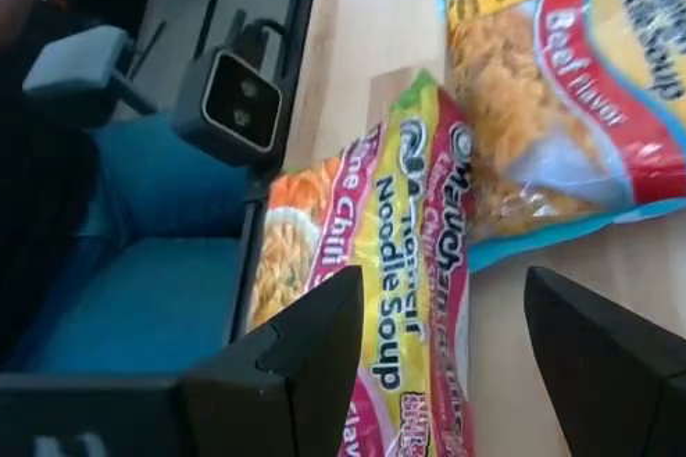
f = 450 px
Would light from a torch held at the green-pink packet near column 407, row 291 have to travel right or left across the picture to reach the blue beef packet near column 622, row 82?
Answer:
right
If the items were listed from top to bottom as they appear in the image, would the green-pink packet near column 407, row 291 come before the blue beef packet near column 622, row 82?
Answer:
no
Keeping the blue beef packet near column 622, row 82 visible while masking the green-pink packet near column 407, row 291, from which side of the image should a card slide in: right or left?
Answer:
left
